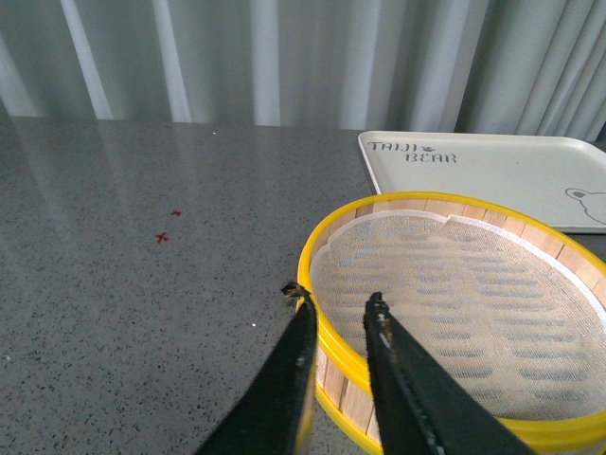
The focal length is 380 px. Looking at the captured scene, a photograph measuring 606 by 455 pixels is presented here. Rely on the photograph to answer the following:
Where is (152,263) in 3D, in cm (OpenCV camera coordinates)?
(-14.2, 2.9, 35.7)

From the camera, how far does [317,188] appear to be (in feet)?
1.615

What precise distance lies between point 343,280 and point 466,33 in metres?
0.498

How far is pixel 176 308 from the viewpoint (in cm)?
31.3

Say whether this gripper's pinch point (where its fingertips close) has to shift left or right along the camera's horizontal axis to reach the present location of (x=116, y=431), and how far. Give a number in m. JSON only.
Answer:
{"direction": "left", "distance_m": 0.124}

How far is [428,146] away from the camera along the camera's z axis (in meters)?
0.638

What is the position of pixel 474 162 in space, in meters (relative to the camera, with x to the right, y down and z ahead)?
(0.272, -0.112, 0.594)

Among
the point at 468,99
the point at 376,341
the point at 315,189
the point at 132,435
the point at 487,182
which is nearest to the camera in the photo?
the point at 376,341

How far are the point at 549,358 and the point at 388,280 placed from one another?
12.1cm

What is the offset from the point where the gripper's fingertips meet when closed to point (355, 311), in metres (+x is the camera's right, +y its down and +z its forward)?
(0.029, 0.039, 0.177)

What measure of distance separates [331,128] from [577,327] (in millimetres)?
516

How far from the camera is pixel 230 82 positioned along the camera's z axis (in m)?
0.655

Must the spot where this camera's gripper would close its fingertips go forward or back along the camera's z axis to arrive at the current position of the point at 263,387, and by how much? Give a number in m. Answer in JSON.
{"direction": "back", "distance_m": 0.035}

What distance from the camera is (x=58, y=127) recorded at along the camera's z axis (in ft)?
2.104

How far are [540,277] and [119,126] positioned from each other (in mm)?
658

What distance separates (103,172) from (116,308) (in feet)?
0.900

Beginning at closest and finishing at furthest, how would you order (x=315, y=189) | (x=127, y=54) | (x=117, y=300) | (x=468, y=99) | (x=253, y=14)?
(x=117, y=300)
(x=315, y=189)
(x=253, y=14)
(x=127, y=54)
(x=468, y=99)

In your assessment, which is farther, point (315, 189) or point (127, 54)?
point (127, 54)

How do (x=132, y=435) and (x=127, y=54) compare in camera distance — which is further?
(x=127, y=54)

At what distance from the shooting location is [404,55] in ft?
2.051

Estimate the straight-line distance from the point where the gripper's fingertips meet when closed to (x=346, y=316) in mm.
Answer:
179

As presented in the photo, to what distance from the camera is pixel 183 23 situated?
578 millimetres

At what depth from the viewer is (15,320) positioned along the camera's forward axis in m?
0.296

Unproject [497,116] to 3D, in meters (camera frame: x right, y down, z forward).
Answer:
(0.347, -0.208, 0.668)

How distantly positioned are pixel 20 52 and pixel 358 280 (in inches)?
26.75

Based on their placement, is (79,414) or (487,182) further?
(487,182)

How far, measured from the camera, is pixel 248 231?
0.406 metres
